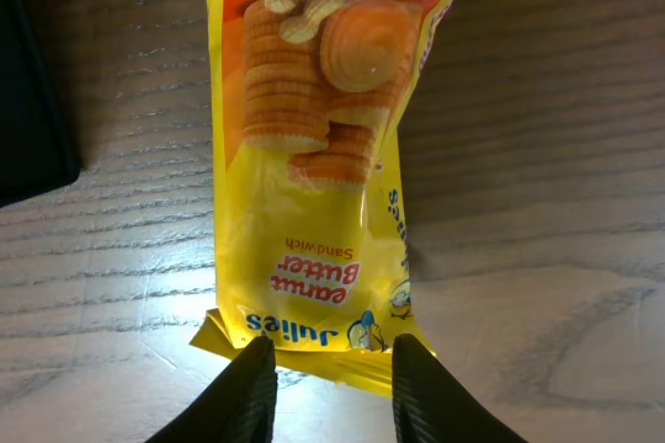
To face the yellow snack packet head-on, the hand should translate 0 cm left and 7 cm up.
The range from the camera to the yellow snack packet is 8 cm.
